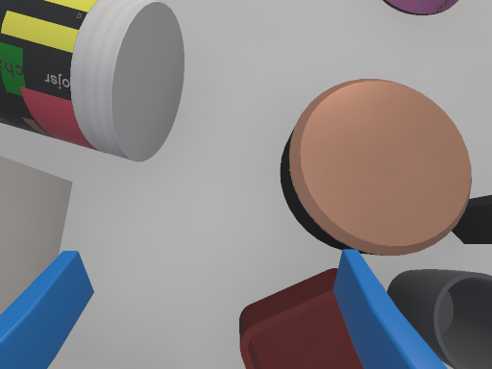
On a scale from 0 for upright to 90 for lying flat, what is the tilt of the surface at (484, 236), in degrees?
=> Roughly 0°
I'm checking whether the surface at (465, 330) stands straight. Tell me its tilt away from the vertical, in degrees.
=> Roughly 6°
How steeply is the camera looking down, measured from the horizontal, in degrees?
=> Roughly 78°
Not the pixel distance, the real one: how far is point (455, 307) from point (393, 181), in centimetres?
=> Roughly 7.8 cm
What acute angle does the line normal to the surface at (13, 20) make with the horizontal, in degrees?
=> Roughly 80°
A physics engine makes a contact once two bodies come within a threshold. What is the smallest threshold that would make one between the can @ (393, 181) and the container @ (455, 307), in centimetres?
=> Roughly 1.2 cm
